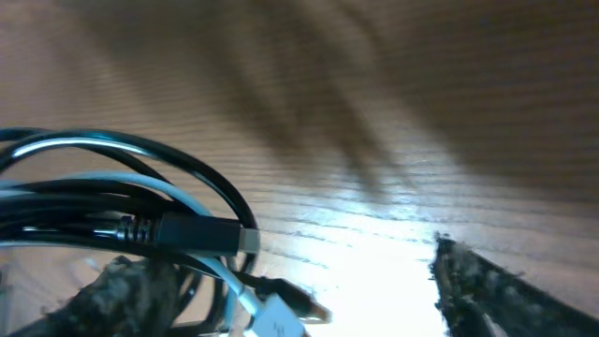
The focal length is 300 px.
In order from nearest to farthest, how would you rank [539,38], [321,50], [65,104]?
[539,38] → [321,50] → [65,104]

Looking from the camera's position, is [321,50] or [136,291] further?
[321,50]

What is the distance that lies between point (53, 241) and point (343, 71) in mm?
130

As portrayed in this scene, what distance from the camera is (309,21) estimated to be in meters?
0.15

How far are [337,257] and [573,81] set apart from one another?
12.4 cm

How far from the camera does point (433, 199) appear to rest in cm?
13.7

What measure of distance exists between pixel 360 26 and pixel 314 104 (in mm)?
41

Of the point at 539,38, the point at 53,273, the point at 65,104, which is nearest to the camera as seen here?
the point at 539,38

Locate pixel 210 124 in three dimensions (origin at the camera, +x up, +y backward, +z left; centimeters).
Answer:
(2.6, -18.5, 5.3)

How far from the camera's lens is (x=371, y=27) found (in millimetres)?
137

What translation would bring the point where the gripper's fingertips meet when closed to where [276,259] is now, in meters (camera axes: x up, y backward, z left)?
(-0.020, -0.084, 0.012)

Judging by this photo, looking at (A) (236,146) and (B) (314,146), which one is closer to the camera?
(B) (314,146)

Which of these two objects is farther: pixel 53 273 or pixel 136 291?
pixel 53 273

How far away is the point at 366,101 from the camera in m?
0.14

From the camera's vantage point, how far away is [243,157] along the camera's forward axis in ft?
0.58

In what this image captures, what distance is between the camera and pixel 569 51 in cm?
10.9

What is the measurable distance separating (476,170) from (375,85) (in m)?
0.06

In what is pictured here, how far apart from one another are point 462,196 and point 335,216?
0.198 feet

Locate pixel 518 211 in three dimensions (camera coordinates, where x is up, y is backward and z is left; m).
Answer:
(-0.018, -0.123, -0.091)

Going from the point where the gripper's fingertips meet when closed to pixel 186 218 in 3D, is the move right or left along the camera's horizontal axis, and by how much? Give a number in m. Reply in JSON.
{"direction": "left", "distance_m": 0.033}

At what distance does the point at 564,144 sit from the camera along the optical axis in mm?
114

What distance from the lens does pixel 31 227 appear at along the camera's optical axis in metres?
0.09

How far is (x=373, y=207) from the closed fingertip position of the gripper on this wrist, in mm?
68

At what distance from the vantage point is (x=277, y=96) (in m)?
0.16

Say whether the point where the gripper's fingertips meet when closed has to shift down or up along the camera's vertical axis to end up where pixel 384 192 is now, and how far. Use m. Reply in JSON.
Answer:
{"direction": "up", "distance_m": 0.023}

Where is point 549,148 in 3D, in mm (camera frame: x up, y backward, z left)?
(7, -116, -97)

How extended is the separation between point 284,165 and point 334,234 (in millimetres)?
46
